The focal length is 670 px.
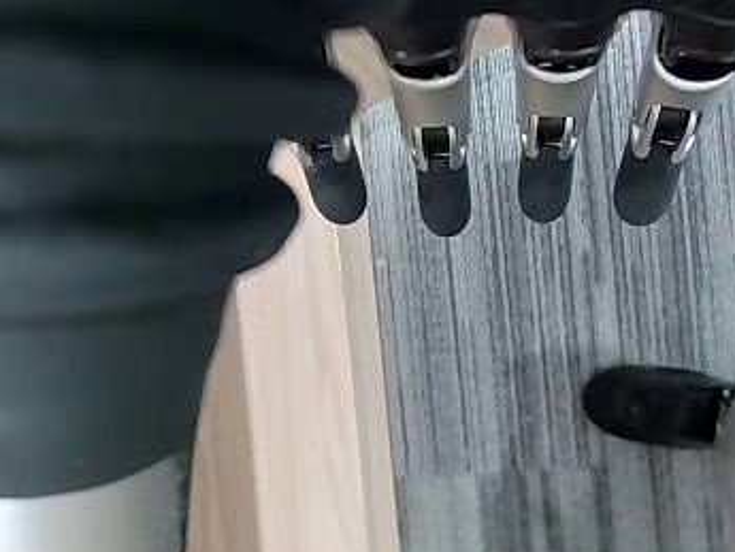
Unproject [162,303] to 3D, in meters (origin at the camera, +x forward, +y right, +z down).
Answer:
(0.058, -0.017, 0.002)

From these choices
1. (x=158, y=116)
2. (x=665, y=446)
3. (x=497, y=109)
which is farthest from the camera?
(x=497, y=109)

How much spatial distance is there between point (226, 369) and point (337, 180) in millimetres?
500

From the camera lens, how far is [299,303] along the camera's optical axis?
0.620 meters

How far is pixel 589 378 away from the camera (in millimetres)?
579

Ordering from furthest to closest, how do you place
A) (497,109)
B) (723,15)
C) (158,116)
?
(497,109)
(723,15)
(158,116)

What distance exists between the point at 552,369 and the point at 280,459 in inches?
10.31

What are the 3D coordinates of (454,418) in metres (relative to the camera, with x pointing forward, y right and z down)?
(0.619, 0.082, 0.134)

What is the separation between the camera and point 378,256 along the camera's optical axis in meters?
0.667

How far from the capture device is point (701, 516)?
1.740ft

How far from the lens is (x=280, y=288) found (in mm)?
628

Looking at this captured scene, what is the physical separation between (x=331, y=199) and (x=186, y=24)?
12.2 cm

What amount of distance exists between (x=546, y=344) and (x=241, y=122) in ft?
1.866

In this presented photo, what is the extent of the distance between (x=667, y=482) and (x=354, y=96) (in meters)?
0.565

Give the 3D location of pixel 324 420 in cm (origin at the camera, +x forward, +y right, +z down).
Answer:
(59.8, -3.9, 13.0)

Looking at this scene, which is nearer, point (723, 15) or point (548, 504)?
point (723, 15)

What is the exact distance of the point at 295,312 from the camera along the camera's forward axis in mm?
621

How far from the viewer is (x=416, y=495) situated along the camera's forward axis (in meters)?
0.623

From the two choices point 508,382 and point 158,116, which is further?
point 508,382

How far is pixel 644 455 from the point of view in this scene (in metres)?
0.554

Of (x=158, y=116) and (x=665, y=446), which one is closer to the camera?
(x=158, y=116)

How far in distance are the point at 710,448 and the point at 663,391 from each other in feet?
0.202

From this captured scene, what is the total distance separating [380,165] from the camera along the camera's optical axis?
0.677m
